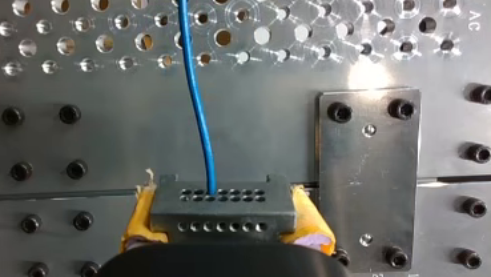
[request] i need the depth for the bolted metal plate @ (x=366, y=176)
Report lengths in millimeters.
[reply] 211 millimeters.
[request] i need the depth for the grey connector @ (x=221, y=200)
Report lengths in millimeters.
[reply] 117 millimeters.
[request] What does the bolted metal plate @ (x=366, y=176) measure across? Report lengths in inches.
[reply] 2.1 inches.
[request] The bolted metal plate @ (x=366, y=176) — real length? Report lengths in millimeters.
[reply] 100 millimeters.
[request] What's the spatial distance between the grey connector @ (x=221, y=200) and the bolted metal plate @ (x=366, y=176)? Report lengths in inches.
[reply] 4.8 inches.
